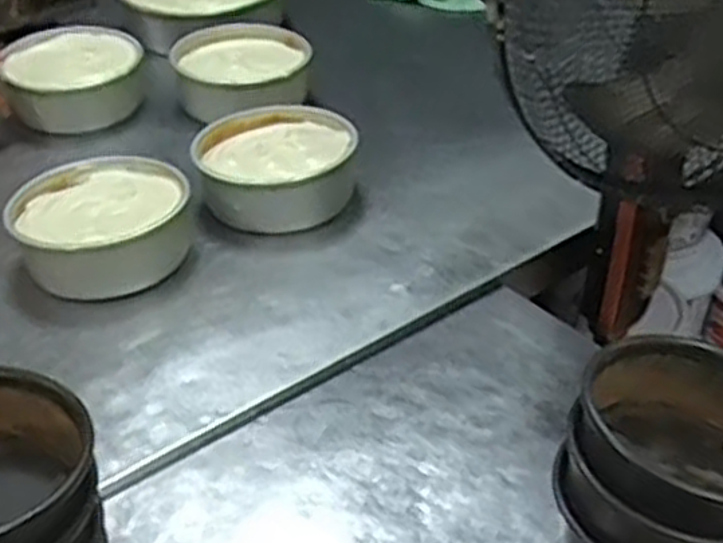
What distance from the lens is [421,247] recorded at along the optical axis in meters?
1.05

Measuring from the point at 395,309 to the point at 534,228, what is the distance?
0.715ft

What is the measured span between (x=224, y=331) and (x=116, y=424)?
5.73 inches

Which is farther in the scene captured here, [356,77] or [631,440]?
[356,77]

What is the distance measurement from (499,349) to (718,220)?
932 millimetres

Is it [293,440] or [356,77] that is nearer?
[293,440]

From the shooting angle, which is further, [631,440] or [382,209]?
[382,209]

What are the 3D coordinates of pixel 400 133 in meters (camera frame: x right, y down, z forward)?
(0.050, -0.179, 1.259)

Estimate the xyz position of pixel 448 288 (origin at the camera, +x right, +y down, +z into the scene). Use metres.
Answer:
(0.091, 0.018, 1.010)

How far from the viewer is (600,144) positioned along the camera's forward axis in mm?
871

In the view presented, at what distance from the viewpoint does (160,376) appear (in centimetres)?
90.2

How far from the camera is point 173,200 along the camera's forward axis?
104.0cm

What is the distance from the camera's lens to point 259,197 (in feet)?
3.43

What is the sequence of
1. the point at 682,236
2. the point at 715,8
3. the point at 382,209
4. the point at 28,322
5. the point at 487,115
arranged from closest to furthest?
the point at 715,8, the point at 28,322, the point at 382,209, the point at 487,115, the point at 682,236

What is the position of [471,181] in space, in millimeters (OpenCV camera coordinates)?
(130, -106, 1144)

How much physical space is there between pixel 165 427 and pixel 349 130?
1.422 ft

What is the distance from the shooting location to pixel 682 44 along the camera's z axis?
0.73 metres

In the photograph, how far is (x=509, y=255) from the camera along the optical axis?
105.7cm

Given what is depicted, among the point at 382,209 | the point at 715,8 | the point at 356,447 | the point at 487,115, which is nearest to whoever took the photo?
the point at 715,8

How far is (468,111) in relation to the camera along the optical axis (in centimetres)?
129.7

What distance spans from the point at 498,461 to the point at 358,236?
1.105 feet

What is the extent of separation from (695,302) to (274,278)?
2.972 feet

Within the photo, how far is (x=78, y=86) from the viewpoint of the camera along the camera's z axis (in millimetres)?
1267
